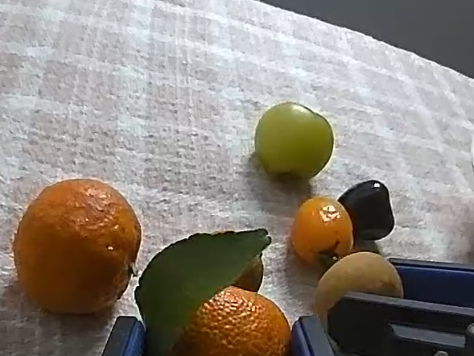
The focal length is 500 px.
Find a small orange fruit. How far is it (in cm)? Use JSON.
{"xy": [77, 236], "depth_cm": 12.4}
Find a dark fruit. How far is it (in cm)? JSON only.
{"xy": [368, 203], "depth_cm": 19.7}
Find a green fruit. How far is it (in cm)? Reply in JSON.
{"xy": [292, 138], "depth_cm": 20.2}
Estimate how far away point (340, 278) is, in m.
0.159
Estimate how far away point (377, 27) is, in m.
0.674
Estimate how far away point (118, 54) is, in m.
0.238
